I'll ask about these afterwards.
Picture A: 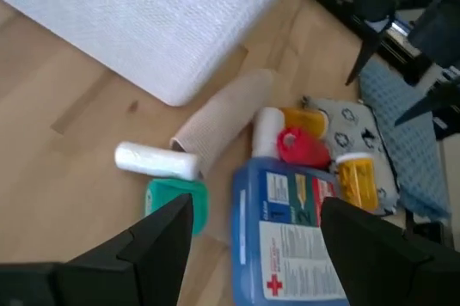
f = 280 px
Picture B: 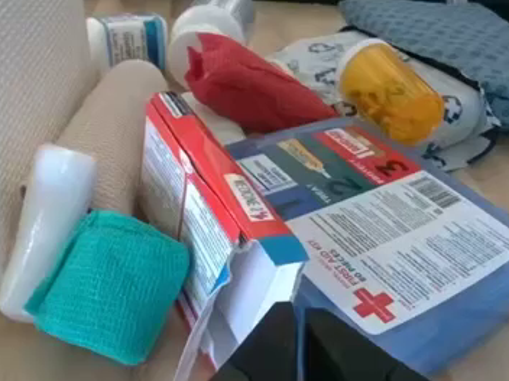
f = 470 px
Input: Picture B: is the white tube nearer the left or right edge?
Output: left
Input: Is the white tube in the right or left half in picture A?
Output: left
